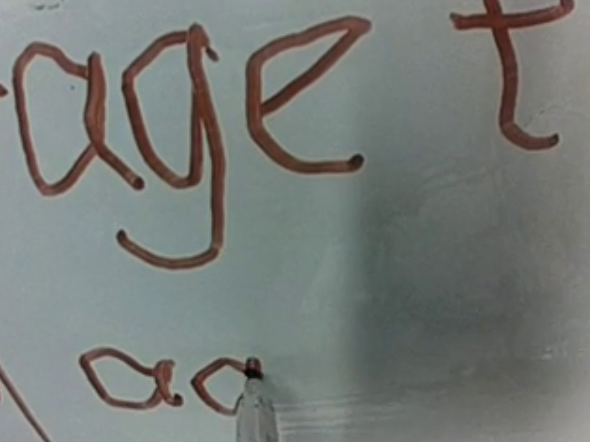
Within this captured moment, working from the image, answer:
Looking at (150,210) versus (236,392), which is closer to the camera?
(150,210)

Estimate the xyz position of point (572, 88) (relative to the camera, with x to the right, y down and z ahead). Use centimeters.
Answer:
(4.9, -2.3, 10.6)

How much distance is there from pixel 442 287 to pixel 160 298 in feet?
0.197

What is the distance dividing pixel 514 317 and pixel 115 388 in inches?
3.78

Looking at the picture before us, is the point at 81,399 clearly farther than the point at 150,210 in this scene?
Yes

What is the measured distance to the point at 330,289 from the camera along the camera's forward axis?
131 millimetres

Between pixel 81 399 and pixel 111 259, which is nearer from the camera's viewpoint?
pixel 111 259

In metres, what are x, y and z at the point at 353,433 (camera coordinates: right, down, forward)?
(0.014, 0.052, 0.151)

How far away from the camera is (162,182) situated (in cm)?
12.4

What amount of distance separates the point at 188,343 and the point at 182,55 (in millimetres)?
66

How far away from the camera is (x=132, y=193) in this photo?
125 mm

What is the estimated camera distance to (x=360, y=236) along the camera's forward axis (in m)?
0.125

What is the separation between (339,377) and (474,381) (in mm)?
31

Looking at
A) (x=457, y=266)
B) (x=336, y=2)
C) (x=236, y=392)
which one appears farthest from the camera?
(x=236, y=392)

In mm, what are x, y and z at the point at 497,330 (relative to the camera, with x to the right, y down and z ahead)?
(43, 23, 132)

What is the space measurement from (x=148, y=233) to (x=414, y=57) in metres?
0.063

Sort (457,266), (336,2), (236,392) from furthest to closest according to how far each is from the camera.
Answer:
(236,392), (457,266), (336,2)

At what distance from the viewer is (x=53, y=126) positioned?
4.72 inches

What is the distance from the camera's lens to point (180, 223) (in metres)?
0.128

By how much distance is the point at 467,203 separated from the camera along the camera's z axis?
0.390 feet

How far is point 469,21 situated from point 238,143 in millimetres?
47

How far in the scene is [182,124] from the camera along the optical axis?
0.384ft

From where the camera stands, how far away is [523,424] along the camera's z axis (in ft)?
0.476
